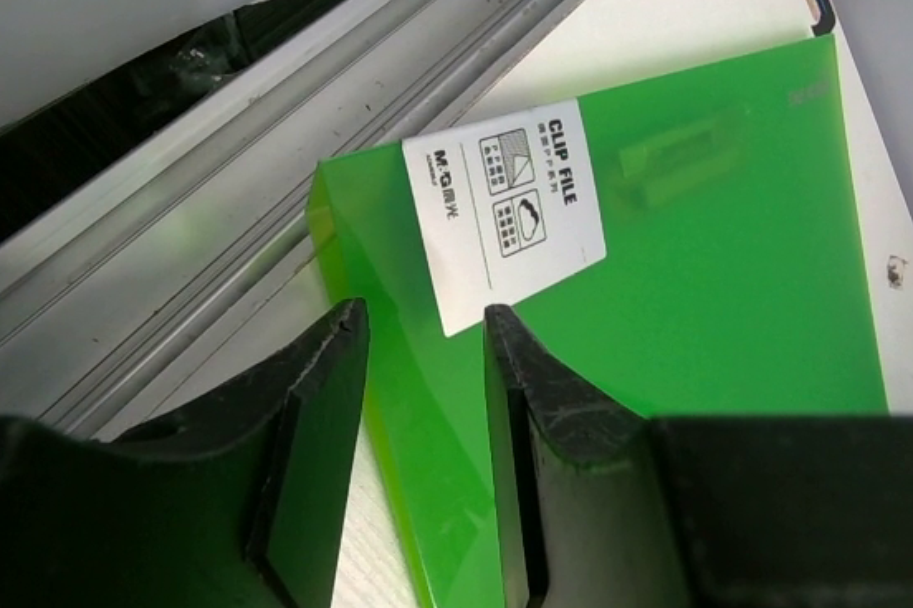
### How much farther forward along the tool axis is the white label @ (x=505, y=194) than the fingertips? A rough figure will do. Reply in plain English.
In the pointing direction, the distance still to close between the jaws and the white label @ (x=505, y=194) is 0.04 m.

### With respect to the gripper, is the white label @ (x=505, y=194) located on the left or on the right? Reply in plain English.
Compared with the jaws, the white label @ (x=505, y=194) is off to the right.

